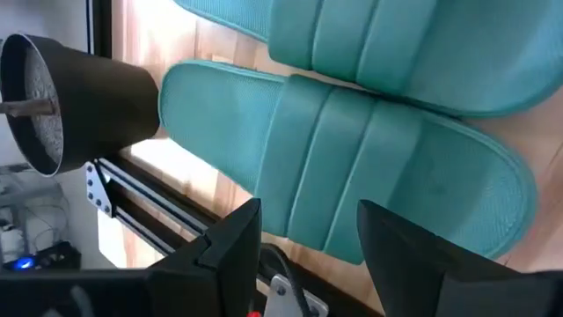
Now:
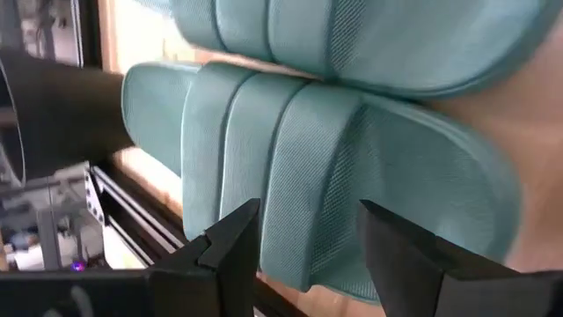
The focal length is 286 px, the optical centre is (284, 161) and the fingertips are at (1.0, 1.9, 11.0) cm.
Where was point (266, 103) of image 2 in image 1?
[352, 117]
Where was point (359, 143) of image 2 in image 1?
[419, 151]
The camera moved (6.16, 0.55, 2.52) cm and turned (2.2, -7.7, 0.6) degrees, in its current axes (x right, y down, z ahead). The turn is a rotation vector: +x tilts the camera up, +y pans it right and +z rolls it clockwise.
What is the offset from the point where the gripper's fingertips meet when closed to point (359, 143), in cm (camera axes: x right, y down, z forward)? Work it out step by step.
Same point in image 1: (419, 151)
Lens distortion: small
With the camera's turn undone = (419, 151) rotated by (-2.2, 7.7, -0.6) degrees = (469, 160)
Parallax in x = 469 - 359 = 110 px
Pixels from centre = 469 - 284 = 185 px
Depth = (focal length × move right - pixels from centre × move ahead) / parallax = (286 × 6.16 - 185 × 2.52) / 110 = (1761.76 - 466.2) / 110 = 1295.56 / 110 = 11.8 cm
Right of the camera = (x - centre x) × depth / focal length = (359 - 284) × 11.8 / 286 = 3.1 cm
Down from the camera = (y - centre y) × depth / focal length = (143 - 161) × 11.8 / 286 = -0.7 cm
Offset = (right, down, depth) - fingertips = (3.1, -0.7, 11.8) - (1.0, 1.9, 11.0) = (2.1, -2.6, 0.8) cm
Is that point where the fingertips would close? no
